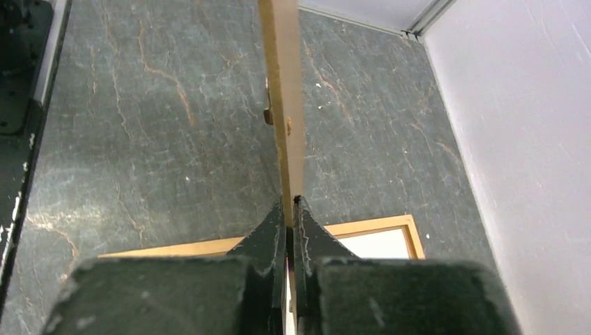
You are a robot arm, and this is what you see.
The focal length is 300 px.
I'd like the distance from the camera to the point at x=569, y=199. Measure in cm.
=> About 48.5 cm
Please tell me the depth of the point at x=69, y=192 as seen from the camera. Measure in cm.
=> About 33.6 cm
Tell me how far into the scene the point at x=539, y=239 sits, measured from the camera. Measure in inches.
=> About 20.4 in
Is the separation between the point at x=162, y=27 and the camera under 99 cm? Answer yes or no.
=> Yes
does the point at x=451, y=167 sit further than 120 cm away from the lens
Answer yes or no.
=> No
